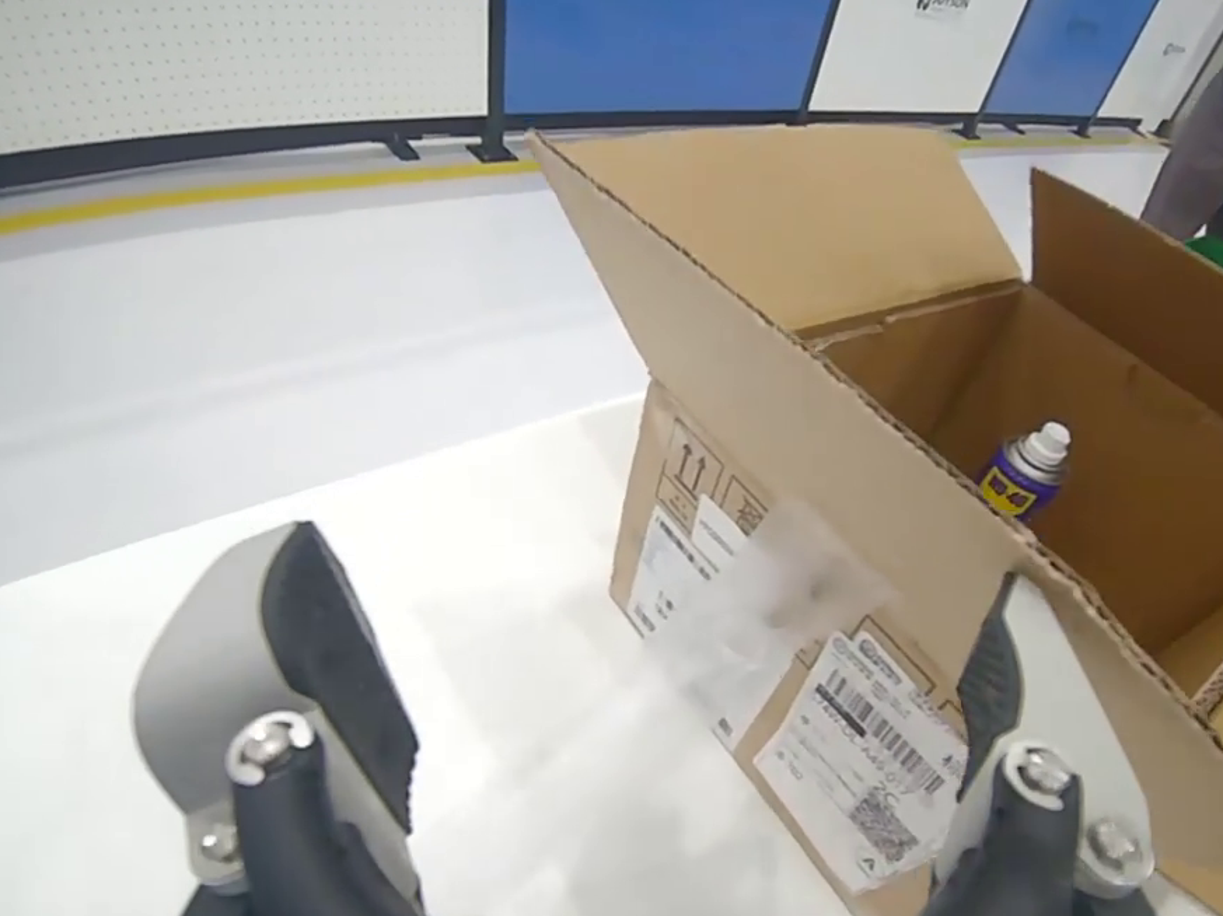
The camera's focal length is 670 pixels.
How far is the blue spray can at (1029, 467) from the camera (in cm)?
39.8
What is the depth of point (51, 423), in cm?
118.4
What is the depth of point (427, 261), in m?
1.75
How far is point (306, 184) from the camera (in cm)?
188.0
